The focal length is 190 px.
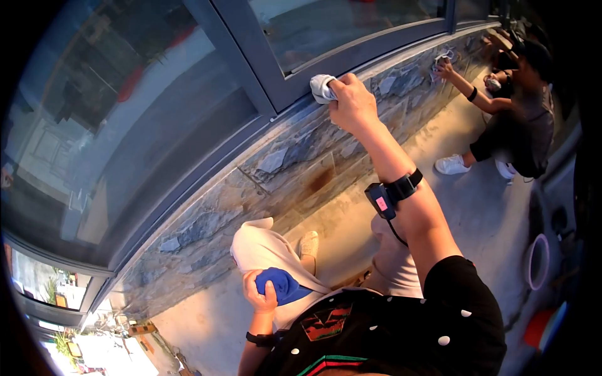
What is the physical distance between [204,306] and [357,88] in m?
1.258

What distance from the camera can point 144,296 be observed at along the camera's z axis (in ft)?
2.052

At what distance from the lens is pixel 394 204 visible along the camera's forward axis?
0.310m

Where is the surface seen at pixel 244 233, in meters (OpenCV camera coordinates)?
(-0.139, 0.120, 0.508)

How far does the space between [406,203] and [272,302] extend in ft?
1.213

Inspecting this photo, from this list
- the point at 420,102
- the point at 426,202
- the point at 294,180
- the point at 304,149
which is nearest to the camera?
the point at 426,202

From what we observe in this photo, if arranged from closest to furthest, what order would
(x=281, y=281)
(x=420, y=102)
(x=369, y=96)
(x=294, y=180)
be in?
(x=369, y=96) < (x=281, y=281) < (x=294, y=180) < (x=420, y=102)

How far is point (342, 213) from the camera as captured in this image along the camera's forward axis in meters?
0.893

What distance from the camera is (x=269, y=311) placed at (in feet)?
1.366

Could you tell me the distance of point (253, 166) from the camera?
0.435 metres

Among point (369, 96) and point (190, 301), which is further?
point (190, 301)

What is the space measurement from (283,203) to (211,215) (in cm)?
26.3

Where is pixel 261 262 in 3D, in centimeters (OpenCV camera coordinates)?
(-8.3, 18.3, 46.1)

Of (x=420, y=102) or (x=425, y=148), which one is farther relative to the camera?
(x=425, y=148)

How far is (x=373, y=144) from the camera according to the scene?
0.300 m

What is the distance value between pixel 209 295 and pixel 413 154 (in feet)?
4.594

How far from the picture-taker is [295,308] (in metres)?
0.438

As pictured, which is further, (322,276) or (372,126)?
(322,276)

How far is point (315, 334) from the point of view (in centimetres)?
25.3

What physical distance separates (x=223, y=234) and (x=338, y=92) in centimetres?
53.9

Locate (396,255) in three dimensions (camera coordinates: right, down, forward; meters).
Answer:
(0.235, 0.152, 0.383)

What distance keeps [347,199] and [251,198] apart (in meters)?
0.532

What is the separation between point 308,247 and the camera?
0.828m
